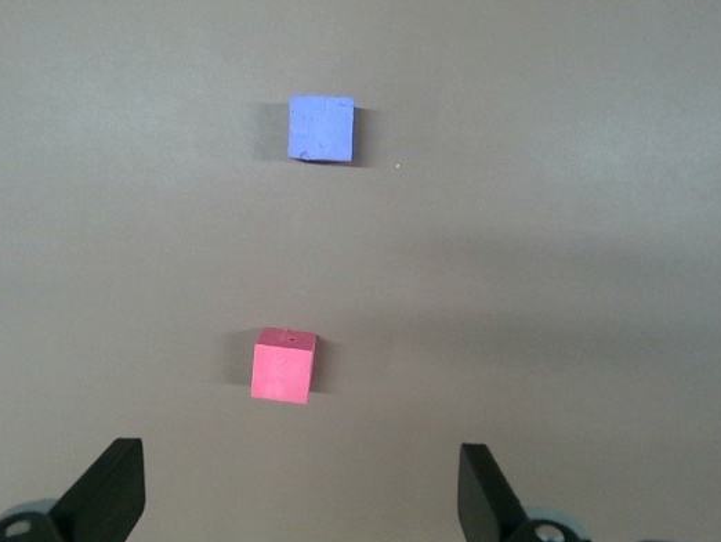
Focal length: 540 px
**Estimate how far from the lens the point at [656, 351] is. No need to be exact.**
617 mm

**Estimate how far from the lens the point at [607, 311] is. No need to be exact.**
607 mm

**Estimate how far from the lens the point at [702, 277] is. No need to be exact.**
603 mm

**Estimate how far from the lens the pinkish-red cube @ [285, 365] is. No need to be exact.**
550 mm

**Estimate how far from the lens the point at [712, 390] is. No need to be exact.**
627 mm

**Estimate how far from the lens the purple-blue cube @ [321, 127] is. No need to be exact.**
508 mm

**Find out if the point at [171, 427] is farther than 1000 mm from the camera**
nope

**how far apart the purple-blue cube @ [321, 127] and the pinkish-red cube @ [285, 365]
No need to be exact.**
241 mm

